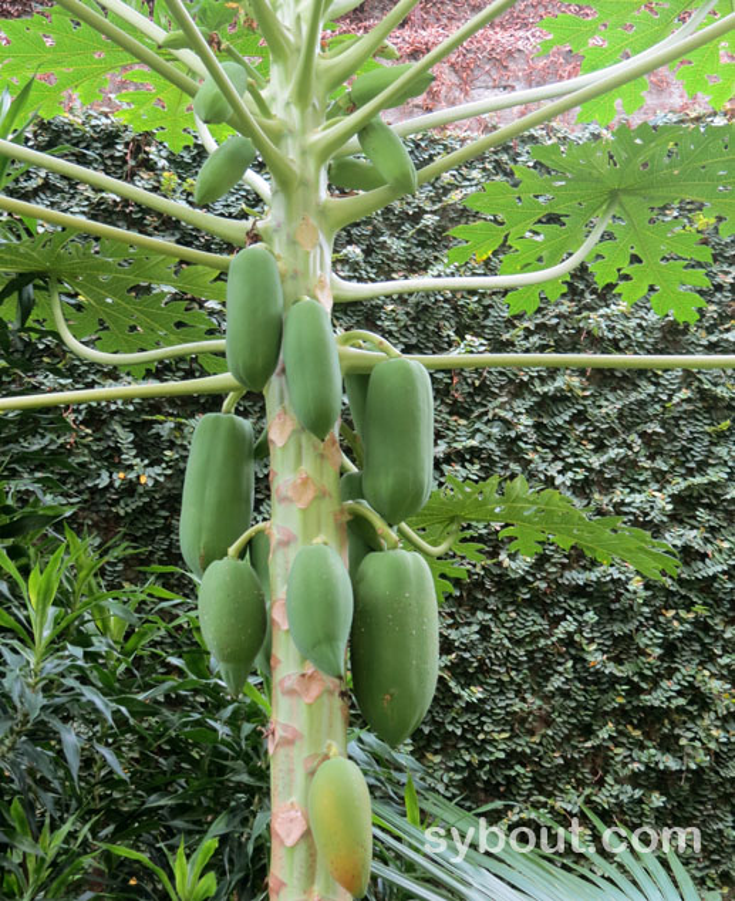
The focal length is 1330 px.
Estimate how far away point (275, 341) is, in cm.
155.0
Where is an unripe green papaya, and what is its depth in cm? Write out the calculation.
Position in the image: (394, 643)
Opposite edges: (394, 743), (395, 550)
Apparent size = sqrt((395 - 394)^2 + (743 - 550)^2) = 193 px
Physical size: about 21.4 cm
Distance = focal length * physical size / apparent size = 1330 * 21.4 / 193 = 147.5 cm
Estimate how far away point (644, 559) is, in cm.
211.8
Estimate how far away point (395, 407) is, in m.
1.532
